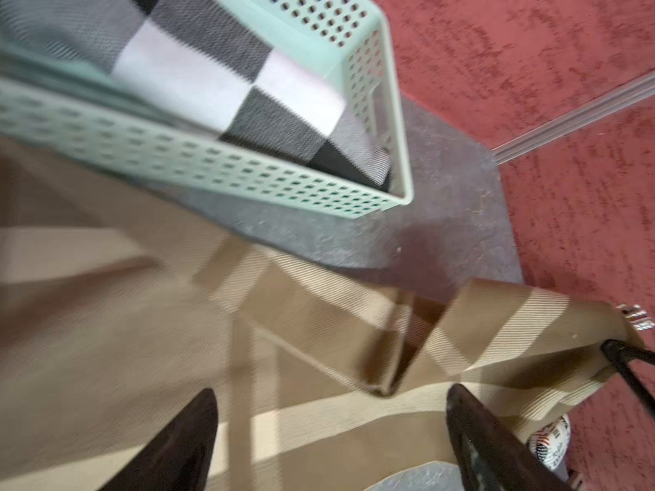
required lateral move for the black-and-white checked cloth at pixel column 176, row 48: left
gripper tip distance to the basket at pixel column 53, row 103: 19.6 cm
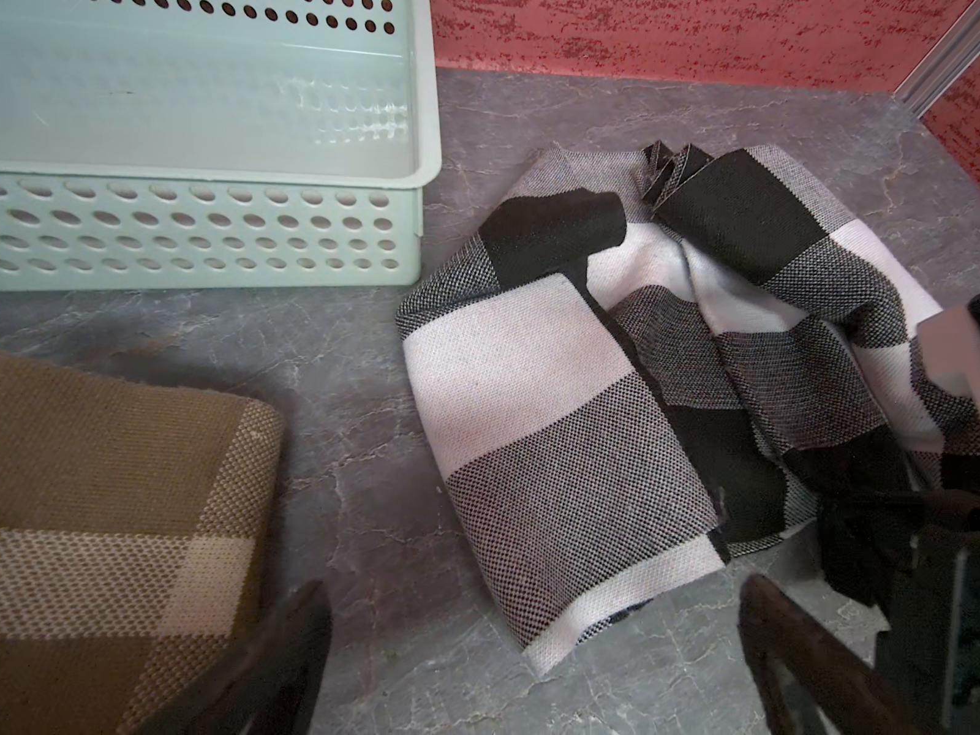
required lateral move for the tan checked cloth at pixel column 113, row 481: left
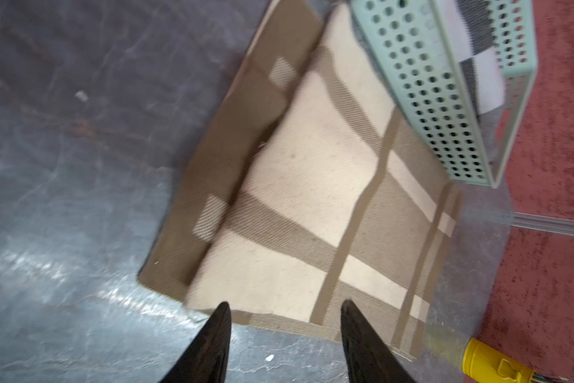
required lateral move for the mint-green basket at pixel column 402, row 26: right
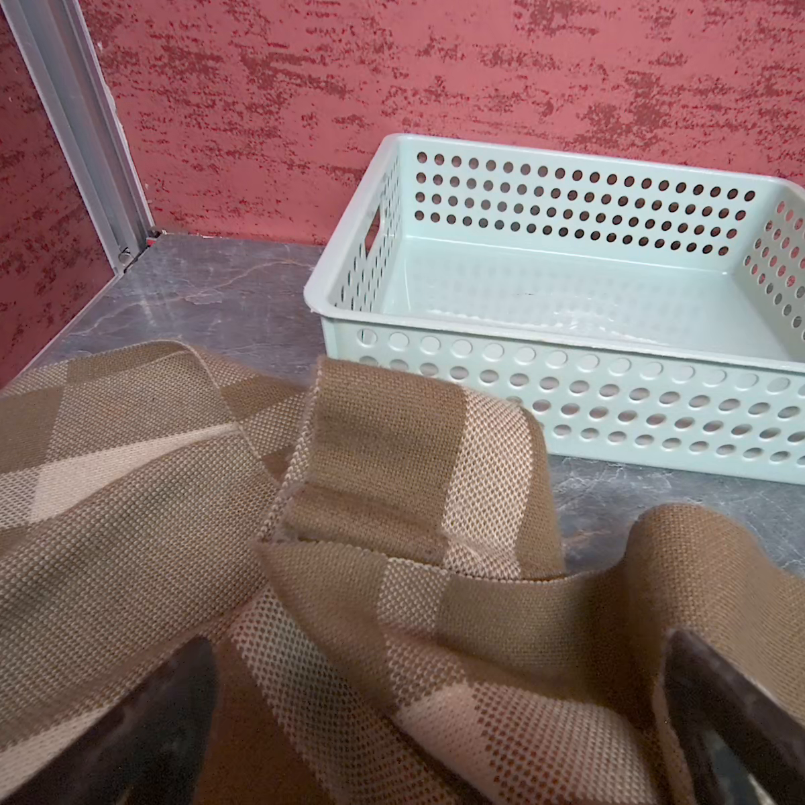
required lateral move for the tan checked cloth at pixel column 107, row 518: left
